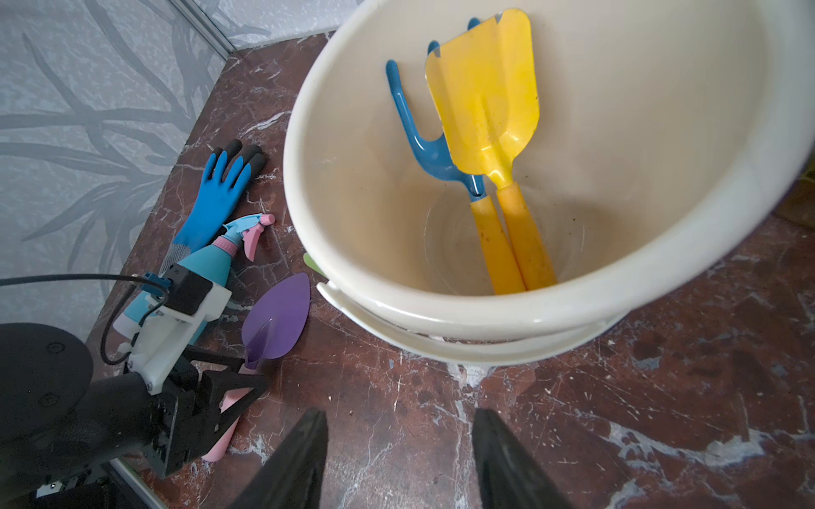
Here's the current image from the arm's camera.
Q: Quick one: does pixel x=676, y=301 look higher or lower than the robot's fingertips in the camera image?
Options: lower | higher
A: higher
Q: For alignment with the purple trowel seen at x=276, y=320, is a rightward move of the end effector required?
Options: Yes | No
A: No
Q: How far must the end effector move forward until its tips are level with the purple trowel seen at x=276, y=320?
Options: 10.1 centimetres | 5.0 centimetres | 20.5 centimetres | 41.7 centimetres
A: 20.5 centimetres
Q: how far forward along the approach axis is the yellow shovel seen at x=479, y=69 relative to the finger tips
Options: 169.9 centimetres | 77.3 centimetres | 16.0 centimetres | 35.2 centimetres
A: 16.0 centimetres
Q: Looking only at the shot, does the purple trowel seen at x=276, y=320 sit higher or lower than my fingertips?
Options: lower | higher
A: higher
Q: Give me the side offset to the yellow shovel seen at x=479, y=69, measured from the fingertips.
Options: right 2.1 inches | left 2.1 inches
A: right 2.1 inches
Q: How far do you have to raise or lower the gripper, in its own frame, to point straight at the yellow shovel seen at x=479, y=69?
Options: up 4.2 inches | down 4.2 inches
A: up 4.2 inches
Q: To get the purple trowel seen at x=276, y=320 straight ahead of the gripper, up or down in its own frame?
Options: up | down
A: down
